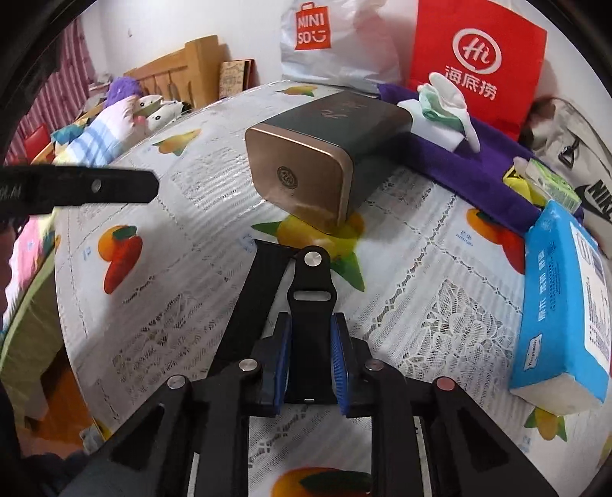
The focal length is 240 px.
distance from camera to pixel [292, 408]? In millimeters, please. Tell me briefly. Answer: 101 mm from the camera.
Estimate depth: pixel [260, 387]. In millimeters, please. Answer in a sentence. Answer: Pixel [260, 387] sits about 70 mm away.
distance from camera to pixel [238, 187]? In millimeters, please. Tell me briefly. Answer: About 189 mm.
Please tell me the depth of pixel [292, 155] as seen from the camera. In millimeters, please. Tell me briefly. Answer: Close to 130 mm.
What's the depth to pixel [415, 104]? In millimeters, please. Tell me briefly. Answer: 213 mm from the camera.
